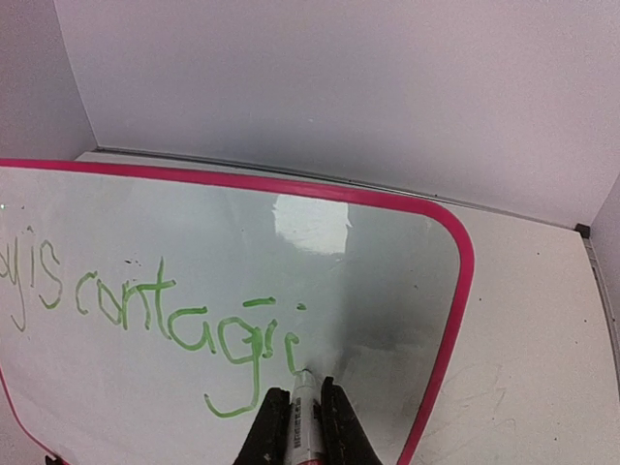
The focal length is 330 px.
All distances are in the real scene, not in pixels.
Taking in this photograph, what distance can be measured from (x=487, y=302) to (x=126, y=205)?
1.301 feet

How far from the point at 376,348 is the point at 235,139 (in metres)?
0.570

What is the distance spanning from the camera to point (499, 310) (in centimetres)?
35.6

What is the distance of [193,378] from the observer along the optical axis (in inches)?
5.95

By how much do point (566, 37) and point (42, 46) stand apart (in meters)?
1.009

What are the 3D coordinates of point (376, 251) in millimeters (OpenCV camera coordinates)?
(28, 6, 126)

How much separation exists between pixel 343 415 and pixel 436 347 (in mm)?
65

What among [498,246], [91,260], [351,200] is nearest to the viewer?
[351,200]

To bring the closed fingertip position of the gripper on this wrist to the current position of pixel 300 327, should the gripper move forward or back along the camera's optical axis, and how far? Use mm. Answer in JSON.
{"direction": "forward", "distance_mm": 42}

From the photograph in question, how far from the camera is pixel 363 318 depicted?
129mm

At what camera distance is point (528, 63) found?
0.347 metres

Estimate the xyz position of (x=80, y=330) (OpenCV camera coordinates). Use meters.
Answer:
(-0.134, 0.058, 0.166)

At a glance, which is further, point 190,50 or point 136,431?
point 190,50

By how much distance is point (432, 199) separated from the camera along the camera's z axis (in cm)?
55.2

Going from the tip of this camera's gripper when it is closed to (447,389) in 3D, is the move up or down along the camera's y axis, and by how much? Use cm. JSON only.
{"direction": "down", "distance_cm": 10.7}

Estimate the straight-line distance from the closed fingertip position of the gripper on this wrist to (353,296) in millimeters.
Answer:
48

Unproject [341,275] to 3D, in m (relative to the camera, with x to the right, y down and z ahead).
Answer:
(0.015, 0.016, 0.130)

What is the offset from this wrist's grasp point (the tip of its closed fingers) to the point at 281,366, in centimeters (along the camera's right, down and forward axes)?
(-1.2, 0.7, 4.6)

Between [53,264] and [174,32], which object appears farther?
[174,32]

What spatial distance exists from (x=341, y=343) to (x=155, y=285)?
0.090 m

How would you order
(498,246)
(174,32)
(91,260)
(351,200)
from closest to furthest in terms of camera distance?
(351,200) < (91,260) < (498,246) < (174,32)

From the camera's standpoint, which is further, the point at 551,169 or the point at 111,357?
the point at 551,169

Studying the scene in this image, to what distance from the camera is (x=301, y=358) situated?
137 millimetres

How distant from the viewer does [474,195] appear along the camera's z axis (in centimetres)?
52.3

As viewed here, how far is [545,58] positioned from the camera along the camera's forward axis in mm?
331

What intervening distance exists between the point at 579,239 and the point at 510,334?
26.8cm

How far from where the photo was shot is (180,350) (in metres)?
0.150
